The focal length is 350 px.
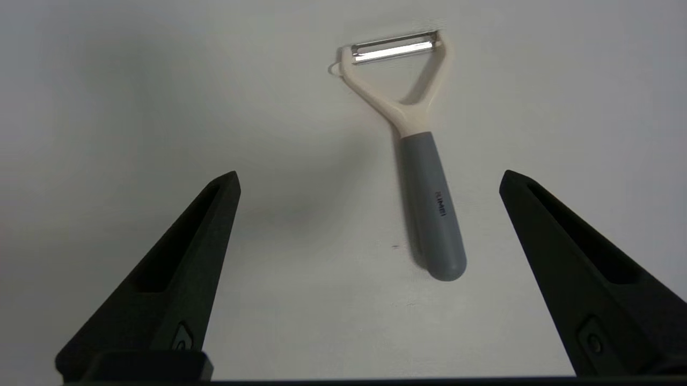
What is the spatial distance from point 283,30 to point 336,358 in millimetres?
190

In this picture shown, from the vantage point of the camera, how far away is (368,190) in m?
0.20

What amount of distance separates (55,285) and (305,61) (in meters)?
0.18

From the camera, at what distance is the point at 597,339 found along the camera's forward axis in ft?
0.25

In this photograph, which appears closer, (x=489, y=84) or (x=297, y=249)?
(x=297, y=249)

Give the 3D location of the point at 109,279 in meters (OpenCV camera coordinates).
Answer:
(-0.126, 0.043, 0.181)

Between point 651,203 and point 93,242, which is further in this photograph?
point 651,203

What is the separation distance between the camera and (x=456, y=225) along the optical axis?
190 millimetres

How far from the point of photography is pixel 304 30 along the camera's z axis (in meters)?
0.20

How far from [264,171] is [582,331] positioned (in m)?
0.16

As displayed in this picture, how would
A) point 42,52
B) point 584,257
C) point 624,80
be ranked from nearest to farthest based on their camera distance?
point 584,257
point 42,52
point 624,80

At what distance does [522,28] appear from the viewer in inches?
8.67

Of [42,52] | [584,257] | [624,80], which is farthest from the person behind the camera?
[624,80]

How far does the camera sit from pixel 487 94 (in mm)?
215

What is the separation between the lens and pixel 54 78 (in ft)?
0.59

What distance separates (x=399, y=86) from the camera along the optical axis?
0.21 meters

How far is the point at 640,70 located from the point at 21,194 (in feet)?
1.25

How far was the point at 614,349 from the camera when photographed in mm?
70

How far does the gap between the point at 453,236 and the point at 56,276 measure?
20.9 centimetres

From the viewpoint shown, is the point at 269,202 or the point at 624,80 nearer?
the point at 269,202

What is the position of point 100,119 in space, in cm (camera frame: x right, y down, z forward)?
(-13.1, -4.1, 18.2)

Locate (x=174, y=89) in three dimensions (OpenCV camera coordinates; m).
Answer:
(-0.095, -0.059, 0.187)

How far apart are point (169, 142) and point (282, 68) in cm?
7.4
